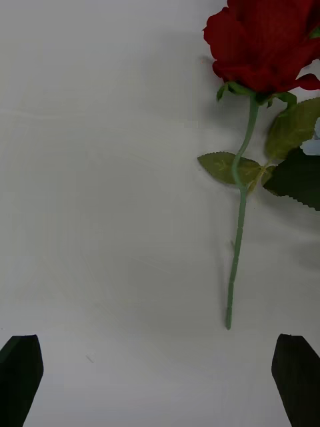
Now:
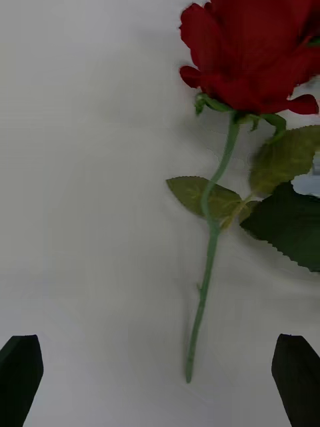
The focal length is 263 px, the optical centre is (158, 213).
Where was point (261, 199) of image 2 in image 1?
[277, 164]
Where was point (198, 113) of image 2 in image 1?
[218, 98]
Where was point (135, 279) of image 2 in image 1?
[178, 244]
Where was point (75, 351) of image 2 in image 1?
[133, 314]
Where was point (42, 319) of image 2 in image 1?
[103, 289]
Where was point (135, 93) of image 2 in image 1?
[166, 87]
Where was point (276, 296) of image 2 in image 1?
[294, 246]
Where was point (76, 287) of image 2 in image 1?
[129, 258]
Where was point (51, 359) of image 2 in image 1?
[113, 323]
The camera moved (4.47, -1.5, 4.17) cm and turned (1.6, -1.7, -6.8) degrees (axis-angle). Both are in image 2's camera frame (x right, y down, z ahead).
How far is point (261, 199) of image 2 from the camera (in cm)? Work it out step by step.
In image 1: (277, 164)
Lens distortion: small
With the camera's turn undone = (277, 164) rotated by (-1.6, 1.7, 6.8) degrees = (291, 186)
Shift in x = 291 - 261 = 30 px
Pixels from centre = 291 - 158 = 133 px
Depth = (focal length * move right - pixels from centre * move ahead) / shift = (263 * 4.47 - 133 * 4.17) / 30 = (1175.61 - 554.61) / 30 = 621 / 30 = 20.7 cm
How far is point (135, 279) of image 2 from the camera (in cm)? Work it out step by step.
In image 1: (178, 244)
Lens distortion: small
With the camera's turn undone = (178, 244) rotated by (-1.6, 1.7, 6.8) degrees = (182, 254)
Shift in x = 182 - 135 = 47 px
Pixels from centre = 182 - 158 = 24 px
Depth = (focal length * move right - pixels from centre * move ahead) / shift = (263 * 4.47 - 24 * 4.17) / 47 = (1175.61 - 100.08) / 47 = 1075.53 / 47 = 22.9 cm
